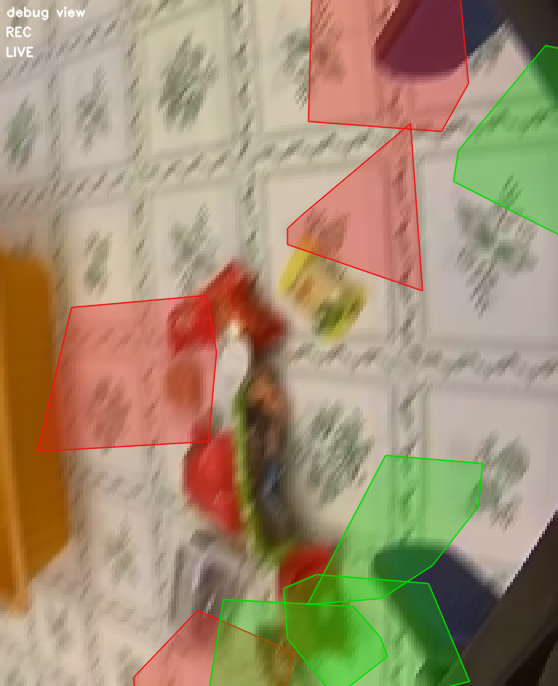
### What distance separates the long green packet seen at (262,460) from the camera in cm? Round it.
35 cm

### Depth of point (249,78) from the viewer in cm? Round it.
35 cm

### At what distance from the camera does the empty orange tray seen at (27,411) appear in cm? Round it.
45 cm

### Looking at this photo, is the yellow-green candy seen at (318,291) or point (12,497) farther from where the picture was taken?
point (12,497)

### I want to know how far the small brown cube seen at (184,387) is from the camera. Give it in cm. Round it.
40 cm

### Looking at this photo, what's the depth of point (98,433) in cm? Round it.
47 cm

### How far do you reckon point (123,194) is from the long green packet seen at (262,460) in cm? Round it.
19 cm

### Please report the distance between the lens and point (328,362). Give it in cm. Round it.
35 cm

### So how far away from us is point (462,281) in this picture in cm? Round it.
30 cm

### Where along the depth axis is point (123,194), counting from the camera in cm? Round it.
43 cm

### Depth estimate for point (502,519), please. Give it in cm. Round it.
30 cm

